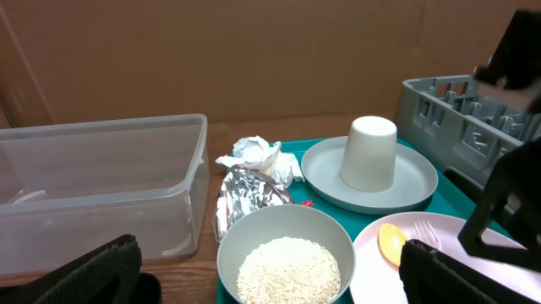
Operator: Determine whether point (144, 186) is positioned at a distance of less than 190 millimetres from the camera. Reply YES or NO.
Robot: NO
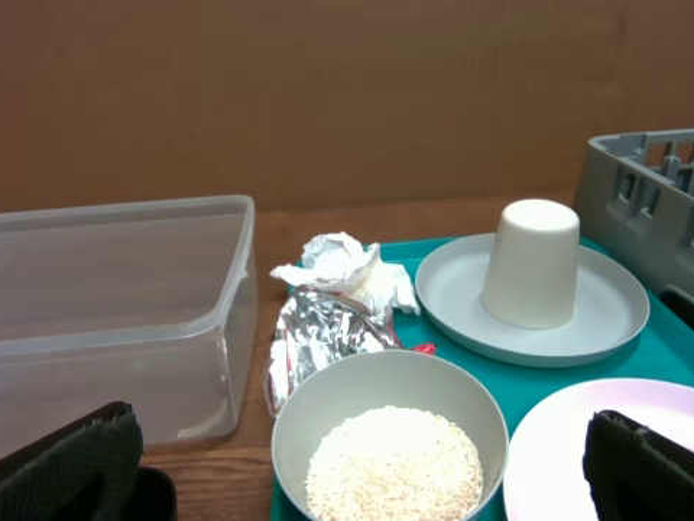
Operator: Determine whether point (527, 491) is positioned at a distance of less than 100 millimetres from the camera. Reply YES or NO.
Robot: NO
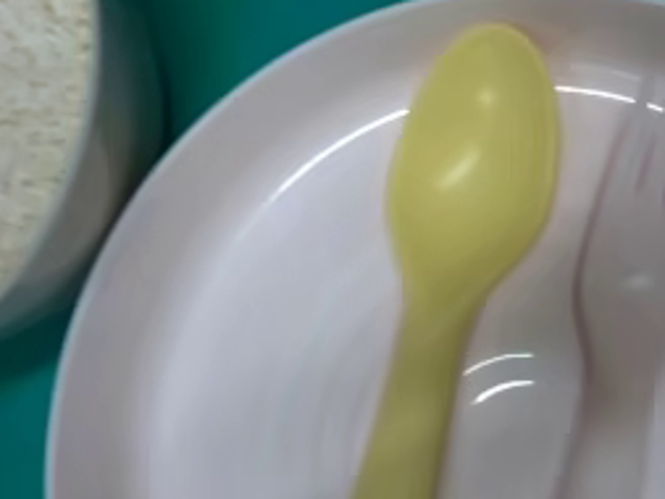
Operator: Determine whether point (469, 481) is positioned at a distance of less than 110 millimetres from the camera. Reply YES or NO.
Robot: NO
